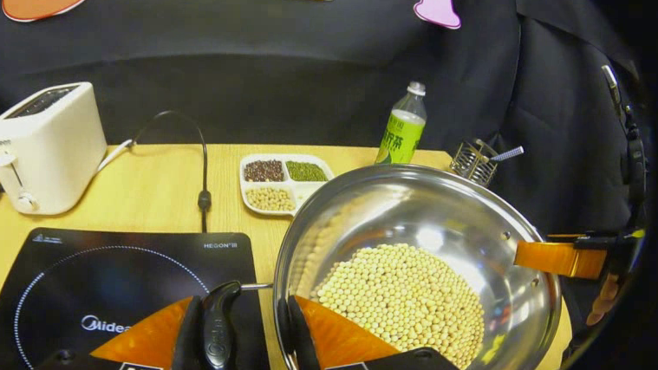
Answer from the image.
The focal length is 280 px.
What's the z-distance of the spot at pixel x=83, y=140 from the camera (centimeters)?
Answer:
About 28.6 cm.
What's the z-distance of the spot at pixel x=447, y=8 from the camera (centimeters)?
Answer:
About 55.0 cm.
What's the z-distance of the spot at pixel x=428, y=206 from the camera (centimeters)?
Answer:
About 25.4 cm.
